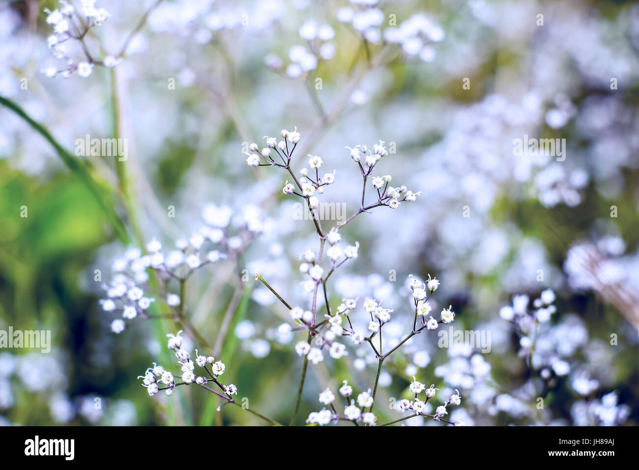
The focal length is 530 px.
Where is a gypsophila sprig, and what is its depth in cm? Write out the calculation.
Location: (338, 255)
Edges: (295, 127), (366, 424)
Span in the image = √((366 − 295)² + (424 − 127)²) = 305 px
Physical span ≈ 16.2 cm
Depth = focal length × physical span ÷ span in the image = 530 × 16.2 ÷ 305 = 28.2 cm
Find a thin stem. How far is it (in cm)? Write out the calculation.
Location: (301, 385)
Edges: (293, 425), (310, 331)
Span in the image = √((310 − 293)² + (425 − 331)²) = 96 px
Physical span ≈ 5.3 cm
Depth = focal length × physical span ÷ span in the image = 530 × 5.3 ÷ 96 = 29.3 cm
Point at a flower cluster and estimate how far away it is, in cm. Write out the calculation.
Location: (174, 263)
Edges: (102, 308), (255, 213)
Span in the image = √((255 − 102)² + (308 − 213)²) = 180 px
Physical span ≈ 11.7 cm
Depth = focal length × physical span ÷ span in the image = 530 × 11.7 ÷ 180 = 34.5 cm
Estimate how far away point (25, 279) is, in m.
0.501
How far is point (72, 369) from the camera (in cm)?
50.2
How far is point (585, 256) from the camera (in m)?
0.485
